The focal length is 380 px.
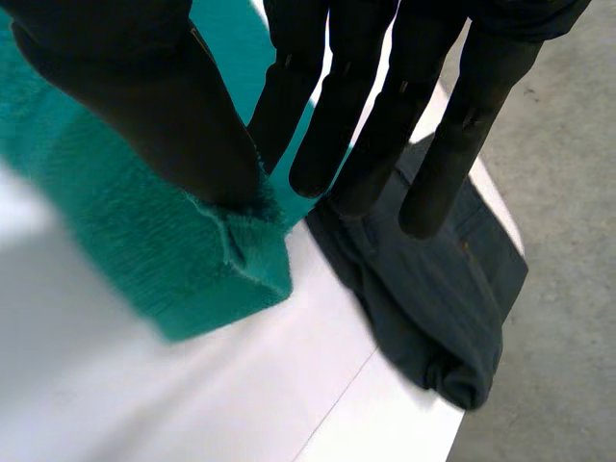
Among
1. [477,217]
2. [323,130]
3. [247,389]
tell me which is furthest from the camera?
[477,217]

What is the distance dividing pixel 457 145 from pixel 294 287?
0.19m

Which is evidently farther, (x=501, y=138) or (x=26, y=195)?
(x=501, y=138)

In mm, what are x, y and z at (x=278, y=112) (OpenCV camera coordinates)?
(-9, -39, 127)

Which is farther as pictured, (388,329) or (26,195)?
(388,329)

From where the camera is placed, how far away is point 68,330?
0.19 metres

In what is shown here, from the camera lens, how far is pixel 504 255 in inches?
16.16

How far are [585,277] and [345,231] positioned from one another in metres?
0.55

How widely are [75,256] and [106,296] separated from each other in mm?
27

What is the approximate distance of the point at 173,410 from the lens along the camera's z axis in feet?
0.68

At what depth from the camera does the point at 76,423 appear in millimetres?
179

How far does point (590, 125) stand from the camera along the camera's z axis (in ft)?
1.77

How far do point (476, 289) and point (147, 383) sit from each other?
0.26 m

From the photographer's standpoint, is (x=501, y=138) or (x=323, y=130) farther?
(x=501, y=138)

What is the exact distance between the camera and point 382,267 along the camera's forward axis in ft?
0.93

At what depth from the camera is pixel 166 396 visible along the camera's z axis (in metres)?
0.21

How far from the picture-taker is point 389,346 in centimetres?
31.3

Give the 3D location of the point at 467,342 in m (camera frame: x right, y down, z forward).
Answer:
(0.129, 0.091, 0.299)

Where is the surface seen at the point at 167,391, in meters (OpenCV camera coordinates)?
(-0.076, 0.091, 0.209)

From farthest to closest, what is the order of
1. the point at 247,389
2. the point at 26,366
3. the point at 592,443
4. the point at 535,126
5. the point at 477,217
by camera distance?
1. the point at 592,443
2. the point at 535,126
3. the point at 477,217
4. the point at 247,389
5. the point at 26,366

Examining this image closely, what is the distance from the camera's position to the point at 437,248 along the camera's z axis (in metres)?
0.30

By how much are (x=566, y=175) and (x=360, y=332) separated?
1.564 ft

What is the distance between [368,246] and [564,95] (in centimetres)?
46.7
